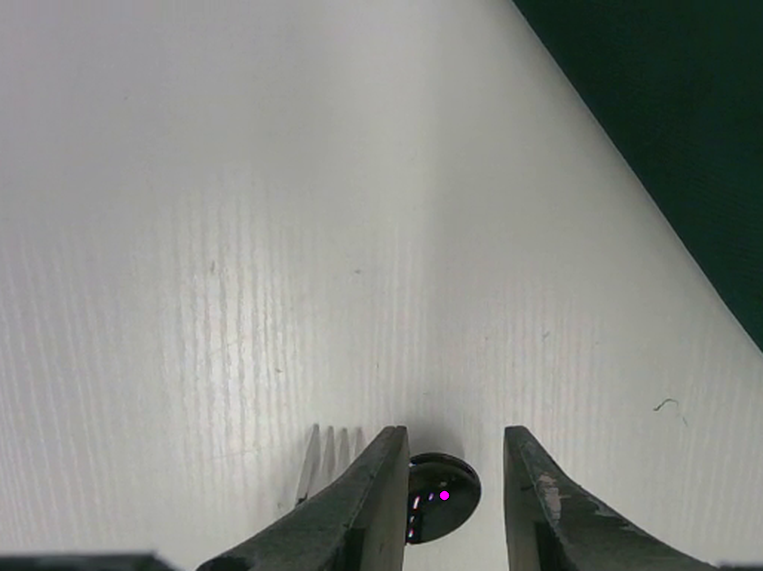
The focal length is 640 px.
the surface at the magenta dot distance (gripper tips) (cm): 10.9
